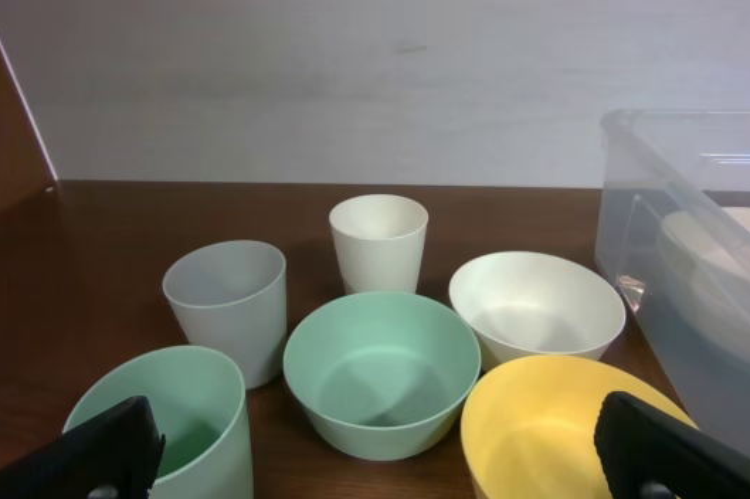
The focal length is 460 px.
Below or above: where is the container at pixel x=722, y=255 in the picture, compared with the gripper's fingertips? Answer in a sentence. The container at pixel x=722, y=255 appears above the gripper's fingertips in the picture.
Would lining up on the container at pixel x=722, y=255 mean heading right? yes
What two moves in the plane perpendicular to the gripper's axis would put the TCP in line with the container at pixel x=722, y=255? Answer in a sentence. The sideways and vertical offset from the gripper's axis to the container at pixel x=722, y=255 is 17.4 centimeters right and 3.0 centimeters down.
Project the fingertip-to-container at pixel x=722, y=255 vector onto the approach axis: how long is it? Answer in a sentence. Counting only the direction the gripper points, the container at pixel x=722, y=255 is ahead of the jaw tips by 14.0 centimeters.
